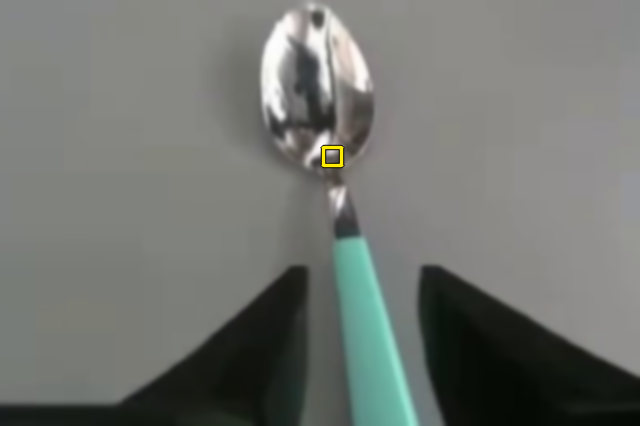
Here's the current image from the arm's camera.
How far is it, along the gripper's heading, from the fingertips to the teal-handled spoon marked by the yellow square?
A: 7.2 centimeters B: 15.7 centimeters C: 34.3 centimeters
A
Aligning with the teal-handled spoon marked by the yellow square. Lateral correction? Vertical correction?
0.9 centimeters left and 0.8 centimeters up
